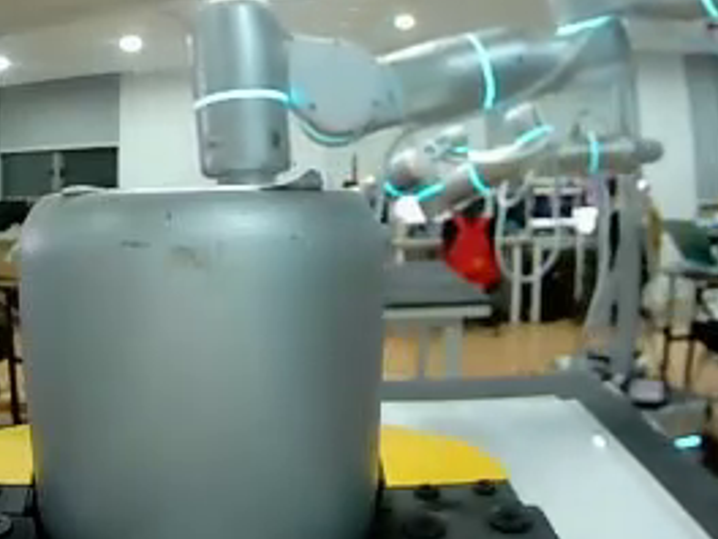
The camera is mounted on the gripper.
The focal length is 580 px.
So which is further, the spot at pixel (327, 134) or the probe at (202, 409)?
spot at pixel (327, 134)
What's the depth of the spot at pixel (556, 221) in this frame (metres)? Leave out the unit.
4.691
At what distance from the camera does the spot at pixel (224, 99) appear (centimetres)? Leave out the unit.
53.6
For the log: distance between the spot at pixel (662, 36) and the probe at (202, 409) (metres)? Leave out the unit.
5.831
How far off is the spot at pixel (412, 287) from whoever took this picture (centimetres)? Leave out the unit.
188.9
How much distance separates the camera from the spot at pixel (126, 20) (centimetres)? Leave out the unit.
381.8
